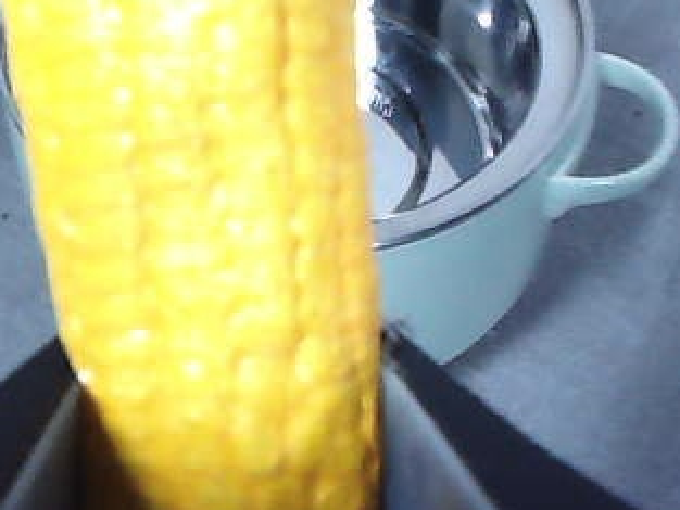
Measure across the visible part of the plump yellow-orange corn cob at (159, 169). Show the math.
Actual size ≈ 3.6 cm
Opposite edges: (28, 178), (366, 157)
Size in the image = √((366 - 28)² + (178 - 157)²) = 339 px
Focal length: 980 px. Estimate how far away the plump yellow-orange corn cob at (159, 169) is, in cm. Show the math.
Depth = focal length × actual size / size in the image = 980 × 3.6 / 339 = 10.4 cm
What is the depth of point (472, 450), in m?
0.095
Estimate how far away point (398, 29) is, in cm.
46.5
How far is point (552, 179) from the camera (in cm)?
35.7
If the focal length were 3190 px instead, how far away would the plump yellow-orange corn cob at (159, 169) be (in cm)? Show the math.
Depth = focal length × actual size / size in the image = 3190 × 3.6 / 339 = 33.9 cm
